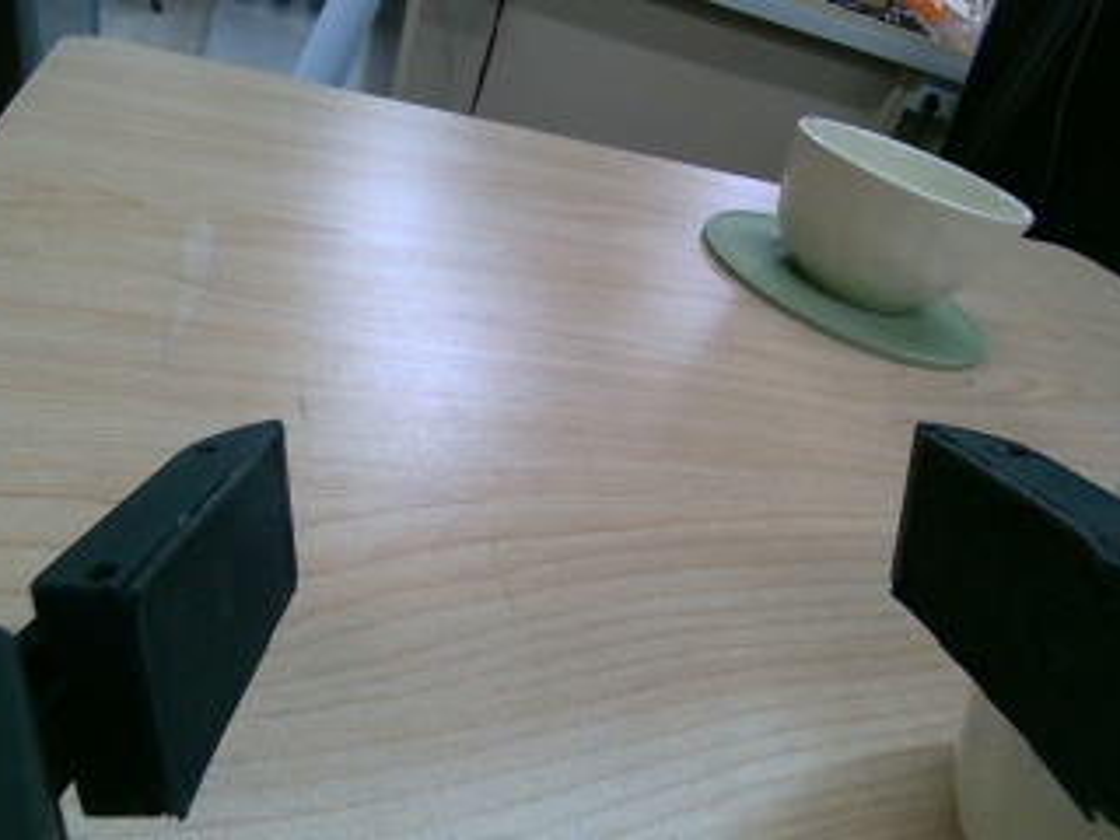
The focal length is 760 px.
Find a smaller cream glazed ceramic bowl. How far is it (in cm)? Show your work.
Location: (897, 225)
Edge pixels: (781, 181), (983, 268)
Span in the image = sqrt((983 - 781)**2 + (268 - 181)**2) = 220 px
Physical span ~ 10.1 cm
Distance from the camera = focal length * physical span / span in the image = 760 * 10.1 / 220 = 34.9 cm
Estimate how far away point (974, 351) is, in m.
0.379
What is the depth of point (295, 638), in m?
0.149
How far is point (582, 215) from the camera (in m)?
0.382
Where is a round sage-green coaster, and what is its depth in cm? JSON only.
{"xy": [929, 337], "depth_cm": 37.7}
